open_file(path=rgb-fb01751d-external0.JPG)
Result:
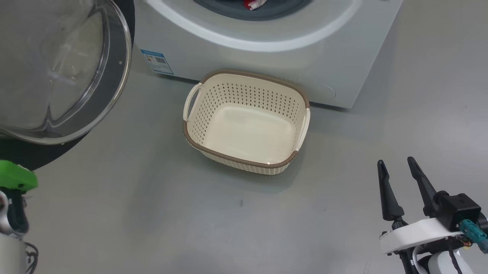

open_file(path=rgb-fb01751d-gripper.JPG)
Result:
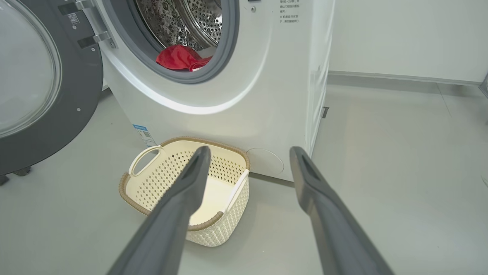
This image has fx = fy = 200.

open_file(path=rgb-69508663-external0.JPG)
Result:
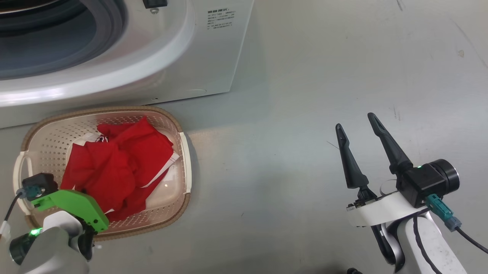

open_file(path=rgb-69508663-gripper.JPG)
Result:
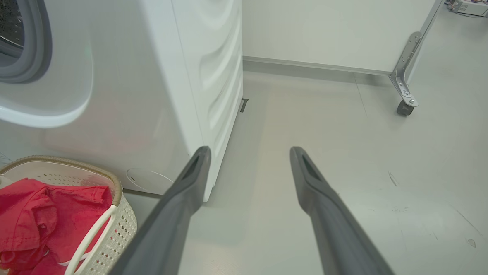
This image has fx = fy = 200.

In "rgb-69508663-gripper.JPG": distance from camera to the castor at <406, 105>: 727 mm
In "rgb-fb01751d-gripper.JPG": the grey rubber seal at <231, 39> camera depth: 409 mm
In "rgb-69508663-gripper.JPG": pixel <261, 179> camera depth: 565 mm
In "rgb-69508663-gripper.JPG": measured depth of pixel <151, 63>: 234 mm
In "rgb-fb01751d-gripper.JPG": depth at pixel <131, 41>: 511 mm
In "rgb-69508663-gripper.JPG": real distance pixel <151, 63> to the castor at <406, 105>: 846 mm
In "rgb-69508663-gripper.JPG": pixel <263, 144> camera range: 658 mm
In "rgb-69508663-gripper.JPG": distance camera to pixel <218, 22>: 414 mm
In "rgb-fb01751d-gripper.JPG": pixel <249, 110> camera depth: 481 mm
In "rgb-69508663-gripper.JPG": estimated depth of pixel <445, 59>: 1149 mm
